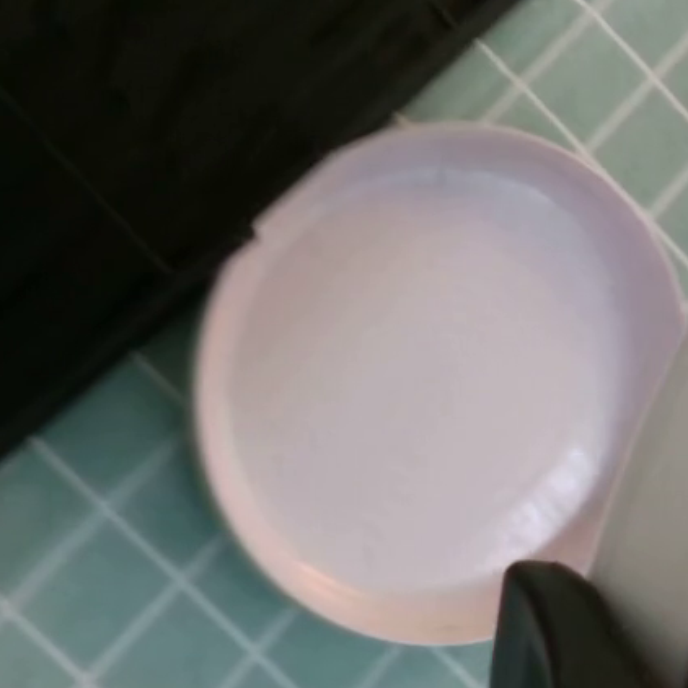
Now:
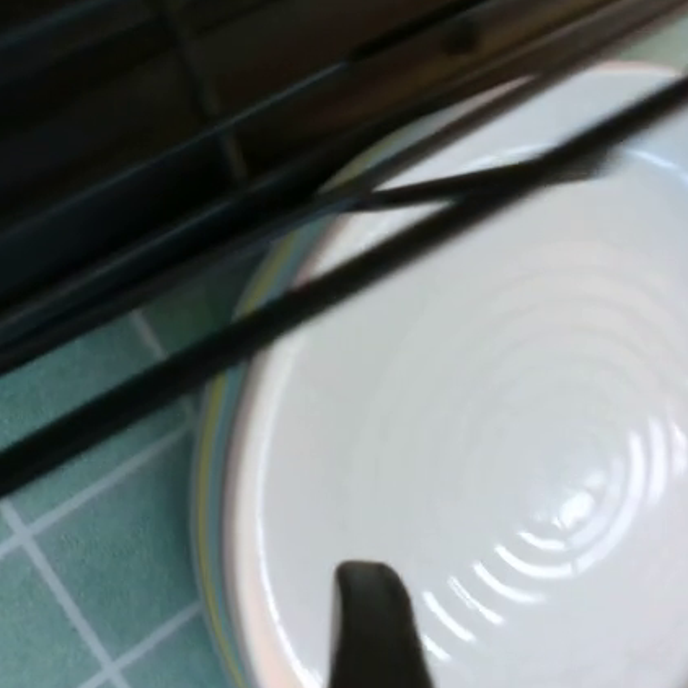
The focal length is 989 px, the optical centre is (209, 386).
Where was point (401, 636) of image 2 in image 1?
on the gripper
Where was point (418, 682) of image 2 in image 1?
on the gripper
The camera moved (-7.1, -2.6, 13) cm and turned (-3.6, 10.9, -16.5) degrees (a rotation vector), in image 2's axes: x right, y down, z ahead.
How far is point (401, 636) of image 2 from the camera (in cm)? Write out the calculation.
Same point in image 1: it moves with the camera, so can't triangulate
Depth by eye ~ 9.4 cm
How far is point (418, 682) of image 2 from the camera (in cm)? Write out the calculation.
Same point in image 1: it moves with the camera, so can't triangulate
Depth by eye ~ 8.7 cm
